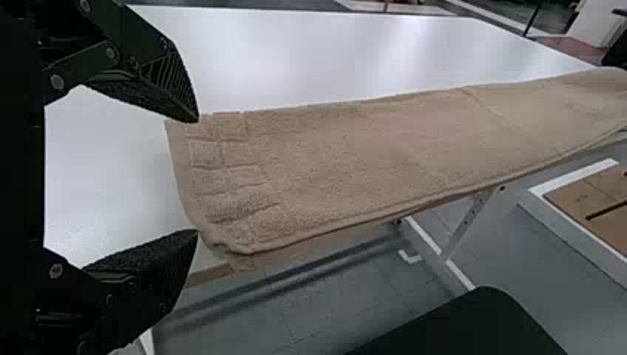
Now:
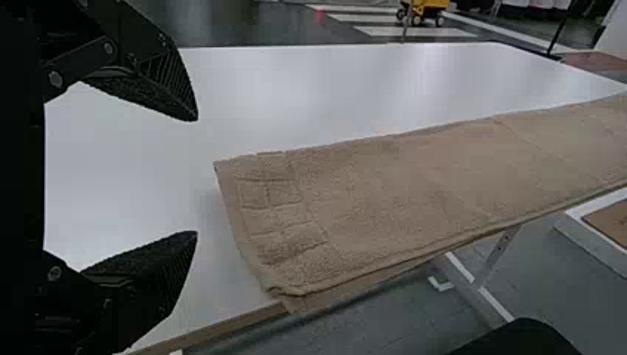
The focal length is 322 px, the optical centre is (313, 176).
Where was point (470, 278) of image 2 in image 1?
[438, 251]
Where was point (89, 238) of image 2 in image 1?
hidden
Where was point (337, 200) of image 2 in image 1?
[296, 162]
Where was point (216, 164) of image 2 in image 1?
[166, 122]
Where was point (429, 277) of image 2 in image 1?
[399, 250]
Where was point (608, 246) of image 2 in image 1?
[564, 221]
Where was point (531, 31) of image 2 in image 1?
[509, 14]
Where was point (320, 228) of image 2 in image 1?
[275, 189]
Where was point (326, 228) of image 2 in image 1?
[281, 189]
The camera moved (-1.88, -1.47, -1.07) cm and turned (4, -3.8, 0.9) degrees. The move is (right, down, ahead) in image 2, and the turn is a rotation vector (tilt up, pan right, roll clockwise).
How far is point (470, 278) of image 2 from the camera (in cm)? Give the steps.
Same point in image 1: (438, 251)
Lens distortion: small
Corrected for the turn = (438, 251) rotated by (-4, 3.8, -0.9) degrees = (467, 275)
Disparity in x = 467 - 470 = -3 px, too small to triangulate
Depth ~ 111.7 cm
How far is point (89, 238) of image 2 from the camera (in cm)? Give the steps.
Same point in image 1: hidden, so can't triangulate
Depth ~ 23.9 cm
